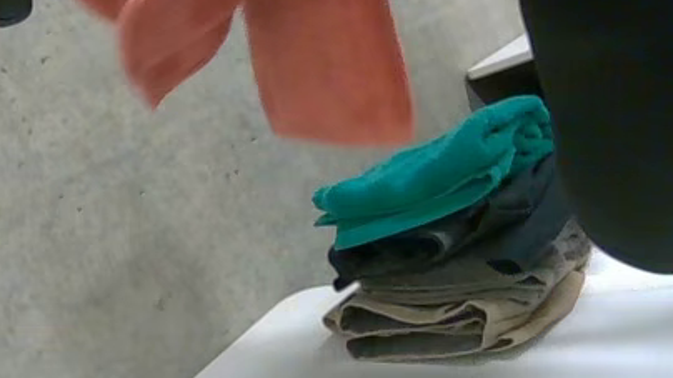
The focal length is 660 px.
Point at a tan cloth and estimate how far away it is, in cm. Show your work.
Location: (385, 327)
Opposite edges: (347, 344), (581, 272)
Apparent span = √((581 - 347)² + (344 - 272)²) = 245 px
Actual span ≈ 24.8 cm
Depth = focal length × actual span / apparent span = 660 × 24.8 / 245 = 66.8 cm
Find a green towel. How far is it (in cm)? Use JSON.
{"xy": [433, 180], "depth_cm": 58.0}
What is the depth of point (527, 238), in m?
0.56
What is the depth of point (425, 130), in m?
1.51
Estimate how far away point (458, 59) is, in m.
1.73
